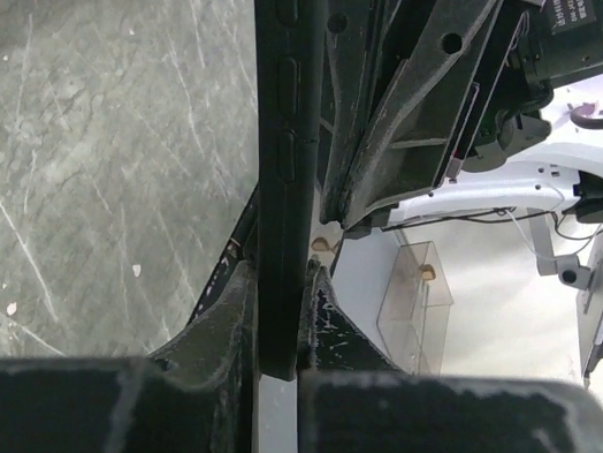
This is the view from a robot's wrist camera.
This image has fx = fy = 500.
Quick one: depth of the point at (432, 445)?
0.031 m, roughly.

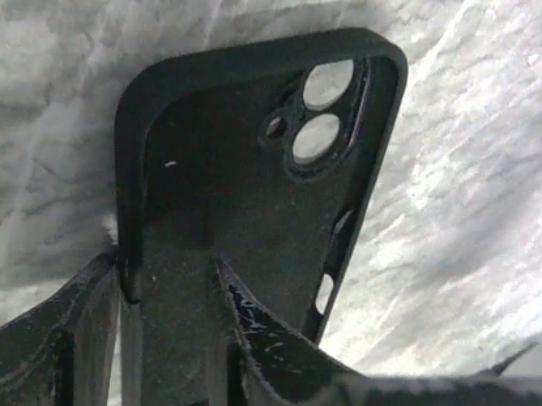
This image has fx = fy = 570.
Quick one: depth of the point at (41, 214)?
0.124 m, roughly.

